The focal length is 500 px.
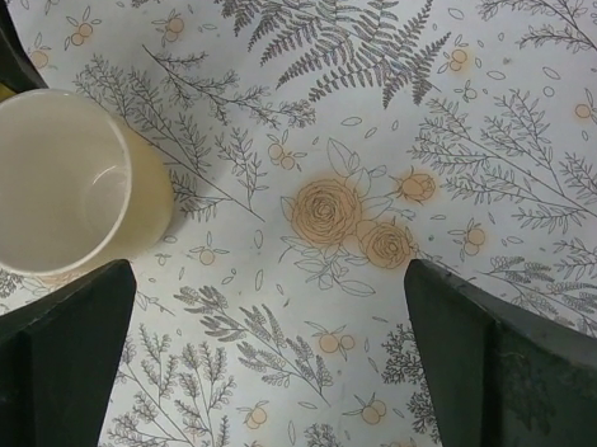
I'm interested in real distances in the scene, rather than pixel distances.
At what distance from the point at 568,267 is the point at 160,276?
0.241m

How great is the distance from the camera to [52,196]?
10.58 inches

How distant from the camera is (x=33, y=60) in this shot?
315mm

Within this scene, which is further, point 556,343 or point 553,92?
point 553,92

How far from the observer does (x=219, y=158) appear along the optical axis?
306mm

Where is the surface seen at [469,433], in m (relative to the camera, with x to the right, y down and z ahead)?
(0.035, 0.044, 0.106)

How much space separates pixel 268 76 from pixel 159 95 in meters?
0.071

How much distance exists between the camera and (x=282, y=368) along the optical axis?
0.298m

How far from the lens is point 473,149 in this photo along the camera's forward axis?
0.985 ft

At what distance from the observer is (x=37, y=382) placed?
89 mm

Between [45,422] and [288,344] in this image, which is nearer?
[45,422]

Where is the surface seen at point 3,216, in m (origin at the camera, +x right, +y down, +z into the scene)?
(-0.138, -0.003, 0.224)

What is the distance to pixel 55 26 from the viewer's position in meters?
0.315

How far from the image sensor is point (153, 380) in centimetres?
30.1

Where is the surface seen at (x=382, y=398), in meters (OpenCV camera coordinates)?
(0.049, 0.102, 0.295)

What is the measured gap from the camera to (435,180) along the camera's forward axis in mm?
300

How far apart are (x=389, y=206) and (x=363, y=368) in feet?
0.318

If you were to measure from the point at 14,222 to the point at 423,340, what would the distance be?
19.4cm

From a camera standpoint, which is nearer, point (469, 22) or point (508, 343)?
point (508, 343)

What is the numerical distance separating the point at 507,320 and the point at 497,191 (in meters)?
0.220

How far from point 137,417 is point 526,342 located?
0.894 ft
